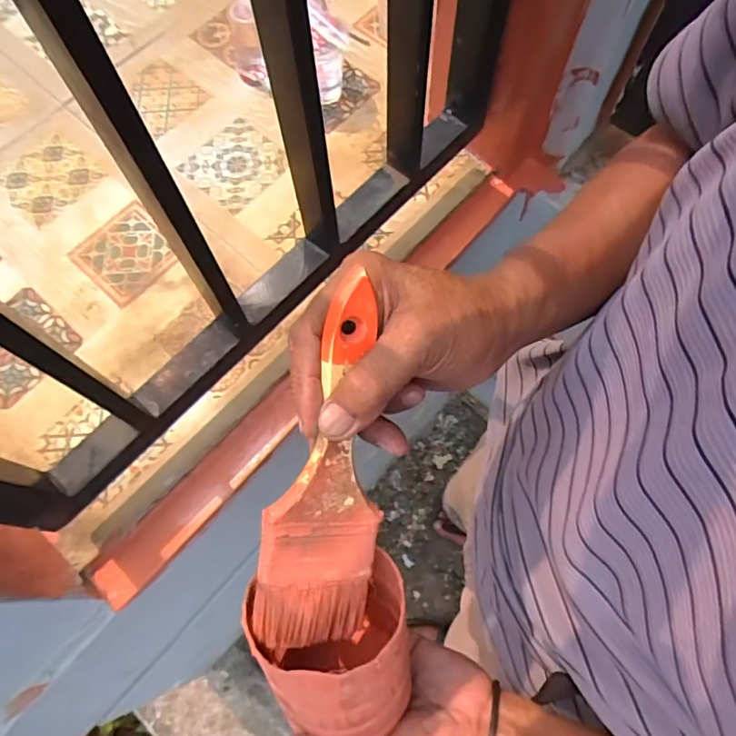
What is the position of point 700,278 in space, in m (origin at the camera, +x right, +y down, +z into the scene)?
(0.138, -0.037, 0.237)

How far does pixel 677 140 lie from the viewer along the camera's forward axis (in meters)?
0.361

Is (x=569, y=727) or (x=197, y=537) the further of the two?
(x=197, y=537)

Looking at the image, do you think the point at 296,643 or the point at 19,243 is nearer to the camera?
the point at 296,643

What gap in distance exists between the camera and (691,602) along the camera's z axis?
0.240m

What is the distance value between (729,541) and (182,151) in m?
0.734

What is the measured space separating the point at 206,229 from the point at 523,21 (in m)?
0.401

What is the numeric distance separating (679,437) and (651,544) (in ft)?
0.182

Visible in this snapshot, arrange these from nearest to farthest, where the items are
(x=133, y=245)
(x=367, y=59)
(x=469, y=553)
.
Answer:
1. (x=469, y=553)
2. (x=133, y=245)
3. (x=367, y=59)

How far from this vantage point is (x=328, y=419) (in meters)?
0.277

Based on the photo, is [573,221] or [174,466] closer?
[573,221]

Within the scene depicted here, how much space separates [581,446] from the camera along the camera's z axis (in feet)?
1.045

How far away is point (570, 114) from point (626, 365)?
17.81 inches

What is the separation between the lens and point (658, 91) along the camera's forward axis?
362 millimetres

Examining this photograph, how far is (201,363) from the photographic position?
53.5 centimetres

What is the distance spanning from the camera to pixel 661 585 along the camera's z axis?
25.8cm

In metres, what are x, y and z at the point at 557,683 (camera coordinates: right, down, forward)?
(0.135, 0.225, 0.407)

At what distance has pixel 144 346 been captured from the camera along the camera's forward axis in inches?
25.41

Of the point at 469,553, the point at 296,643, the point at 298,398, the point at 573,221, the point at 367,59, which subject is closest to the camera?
the point at 298,398

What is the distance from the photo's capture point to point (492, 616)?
0.490 meters

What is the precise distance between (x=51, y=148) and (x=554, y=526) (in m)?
0.760

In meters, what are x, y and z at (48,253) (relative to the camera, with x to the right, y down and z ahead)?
(-0.386, -0.139, 0.692)

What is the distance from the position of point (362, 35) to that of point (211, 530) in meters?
0.692
